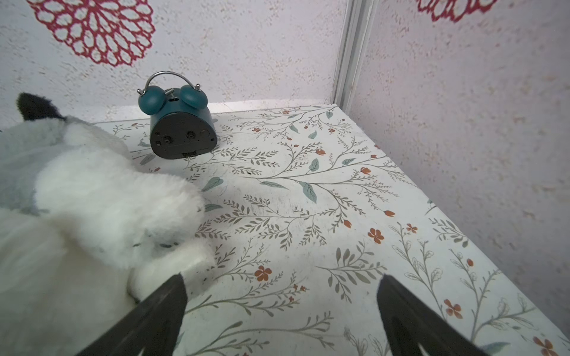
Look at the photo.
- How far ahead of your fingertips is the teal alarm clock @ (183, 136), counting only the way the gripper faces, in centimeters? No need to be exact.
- Projected onto the approach axis, the distance from the fingertips to the teal alarm clock @ (183, 136) comes to 21 centimeters.
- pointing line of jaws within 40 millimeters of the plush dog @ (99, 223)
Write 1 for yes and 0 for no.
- 0
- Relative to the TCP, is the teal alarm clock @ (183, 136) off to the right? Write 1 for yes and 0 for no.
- 0
